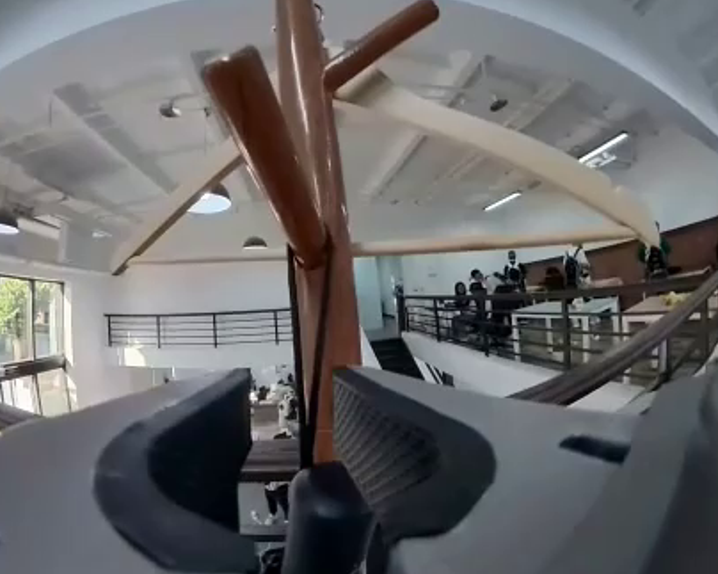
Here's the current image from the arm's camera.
**Which is farther from the spot the photo was taken from, pixel (x=128, y=306) or the peg at (x=263, y=151)? Tell me briefly.**
Pixel (x=128, y=306) lies farther out.

**Is pixel (x=450, y=338) nearer the camera than pixel (x=310, y=73), or is it the reverse? Tell me briefly.**
Pixel (x=310, y=73), I think.

**Are the camera and pixel (x=73, y=331) separated by more than 1.8 m? (Y/N)**
Y

**At what distance from the camera does pixel (x=233, y=228) appear in meters? Tell me briefly.**
I'd say 5.47 m.

